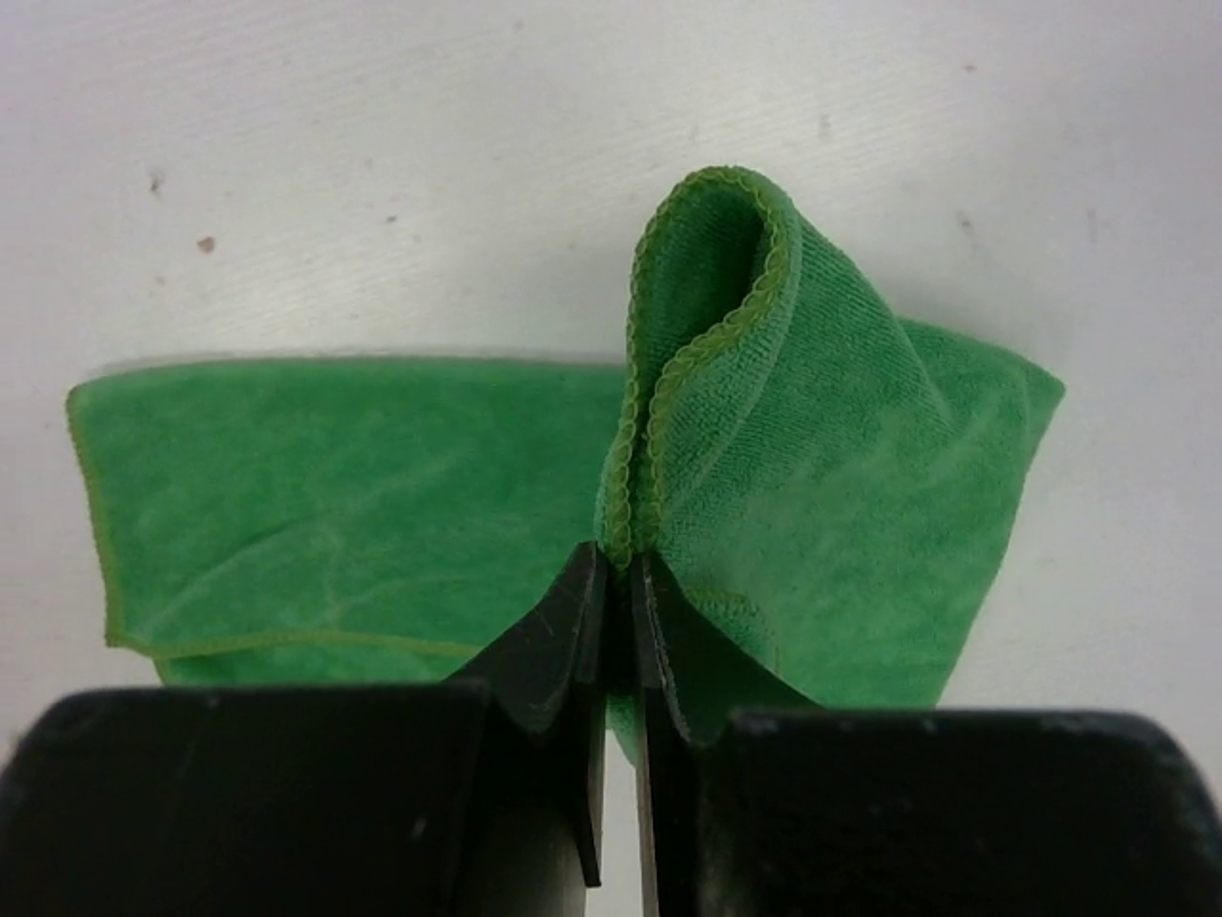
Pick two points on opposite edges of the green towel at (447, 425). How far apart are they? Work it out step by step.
Actual span ≈ 36.8 cm
Opposite edges: (69, 413), (1034, 444)
Apparent span = √((1034 - 69)² + (444 - 413)²) = 965 px
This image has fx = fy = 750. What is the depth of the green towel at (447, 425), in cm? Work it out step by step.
Depth = focal length × actual span / apparent span = 750 × 36.8 / 965 = 28.6 cm
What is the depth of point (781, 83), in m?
0.25
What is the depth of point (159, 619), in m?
0.31
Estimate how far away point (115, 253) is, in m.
0.28
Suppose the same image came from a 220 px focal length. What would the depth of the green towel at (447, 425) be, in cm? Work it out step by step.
Depth = focal length × actual span / apparent span = 220 × 36.8 / 965 = 8.4 cm
